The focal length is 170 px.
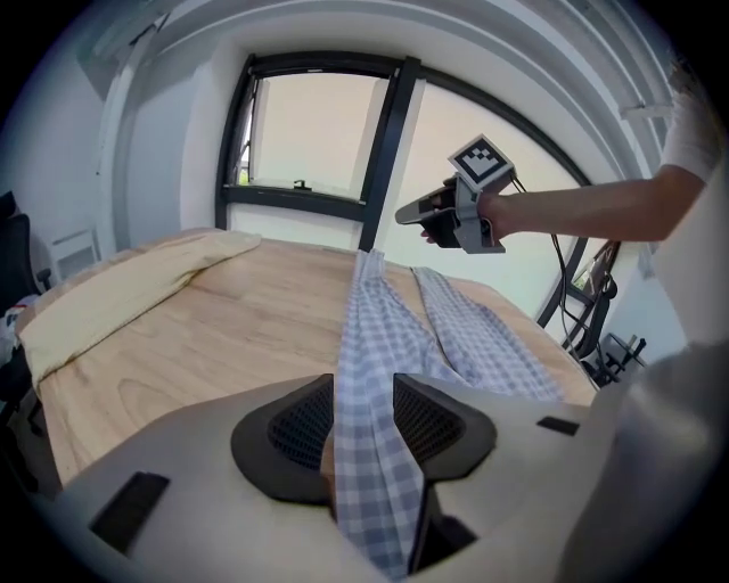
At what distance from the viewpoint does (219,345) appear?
159 mm

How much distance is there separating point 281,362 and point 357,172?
1.07m

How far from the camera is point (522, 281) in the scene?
1.08 m

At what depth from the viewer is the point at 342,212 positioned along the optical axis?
2.772 ft

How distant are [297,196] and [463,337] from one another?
95.3cm

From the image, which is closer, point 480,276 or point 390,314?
point 390,314

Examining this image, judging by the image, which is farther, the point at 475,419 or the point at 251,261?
the point at 251,261

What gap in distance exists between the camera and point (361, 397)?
153mm

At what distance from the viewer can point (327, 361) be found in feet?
0.61

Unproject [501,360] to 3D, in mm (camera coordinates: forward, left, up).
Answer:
(232, -223, -115)

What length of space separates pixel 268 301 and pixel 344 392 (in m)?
0.19

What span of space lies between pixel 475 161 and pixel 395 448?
32.9 cm

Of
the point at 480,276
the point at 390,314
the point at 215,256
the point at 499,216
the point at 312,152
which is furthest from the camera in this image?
the point at 480,276

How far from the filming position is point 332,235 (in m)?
0.94

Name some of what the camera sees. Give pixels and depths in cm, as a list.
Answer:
- pants [376, 342]: 21.1 cm

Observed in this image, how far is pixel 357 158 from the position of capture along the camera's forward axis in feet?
2.80

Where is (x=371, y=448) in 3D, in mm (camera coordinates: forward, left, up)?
(111, -4, -128)

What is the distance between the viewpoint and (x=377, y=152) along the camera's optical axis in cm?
68.5
